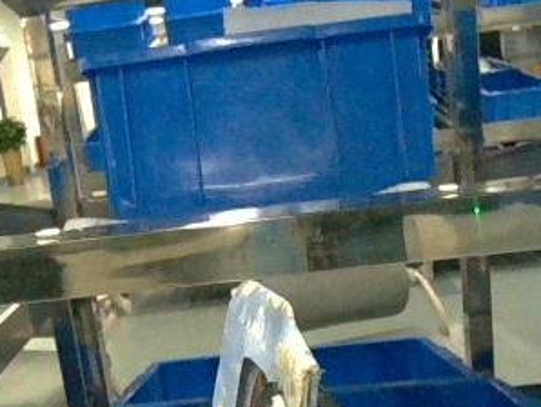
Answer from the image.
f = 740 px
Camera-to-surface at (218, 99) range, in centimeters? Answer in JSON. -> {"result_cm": 73}
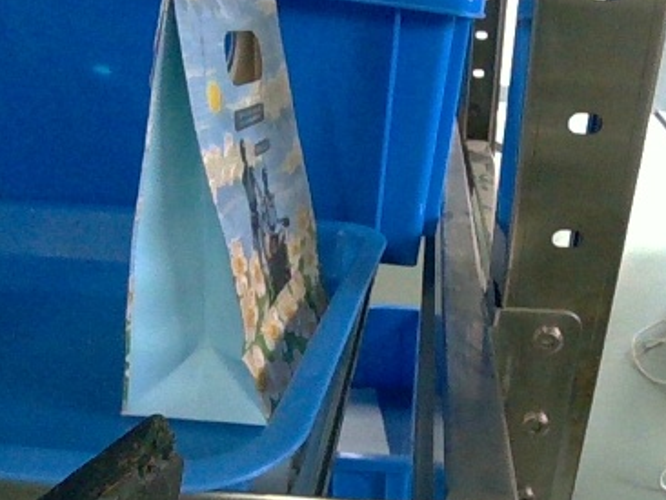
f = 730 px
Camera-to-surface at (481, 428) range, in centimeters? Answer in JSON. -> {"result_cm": 25}
